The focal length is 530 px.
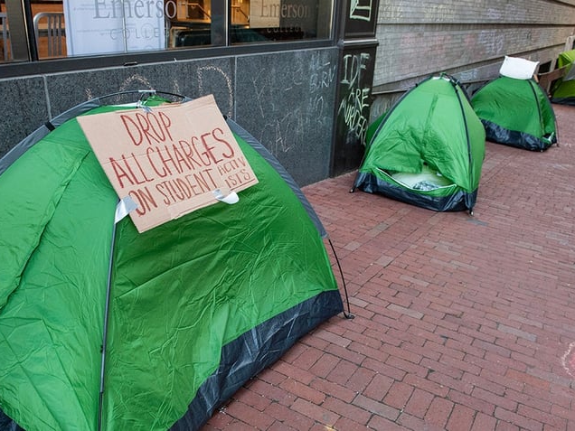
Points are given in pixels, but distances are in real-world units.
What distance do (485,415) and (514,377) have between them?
1.77ft

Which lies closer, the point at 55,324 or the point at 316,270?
the point at 55,324

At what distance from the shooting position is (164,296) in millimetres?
3004

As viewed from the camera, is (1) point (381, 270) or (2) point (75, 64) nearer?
(2) point (75, 64)

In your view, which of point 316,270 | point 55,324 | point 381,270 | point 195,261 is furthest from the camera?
point 381,270

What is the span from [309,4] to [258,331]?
15.5 ft

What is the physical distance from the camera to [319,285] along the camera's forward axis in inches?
158

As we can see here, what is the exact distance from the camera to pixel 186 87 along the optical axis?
197 inches

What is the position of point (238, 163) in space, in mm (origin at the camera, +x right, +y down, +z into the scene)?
(-329, -343, 3533)

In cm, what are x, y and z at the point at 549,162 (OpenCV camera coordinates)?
(489, -100, 1008)

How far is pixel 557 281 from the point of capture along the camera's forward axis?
209 inches

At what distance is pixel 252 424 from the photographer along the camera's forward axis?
10.4 ft

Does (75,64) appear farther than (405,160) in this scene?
No

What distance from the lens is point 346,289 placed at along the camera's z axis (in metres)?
4.81

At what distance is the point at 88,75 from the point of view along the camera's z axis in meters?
4.14

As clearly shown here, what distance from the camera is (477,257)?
18.7ft

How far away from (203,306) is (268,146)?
339 cm

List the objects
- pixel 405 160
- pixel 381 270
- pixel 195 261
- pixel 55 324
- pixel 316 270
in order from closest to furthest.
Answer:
pixel 55 324, pixel 195 261, pixel 316 270, pixel 381 270, pixel 405 160

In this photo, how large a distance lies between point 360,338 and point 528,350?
1.29 meters

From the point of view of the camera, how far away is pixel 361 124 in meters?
7.93

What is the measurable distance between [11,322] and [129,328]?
586 mm

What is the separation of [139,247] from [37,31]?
2051 millimetres

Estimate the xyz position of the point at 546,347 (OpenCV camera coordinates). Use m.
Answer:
(2.00, 1.02, 4.17)
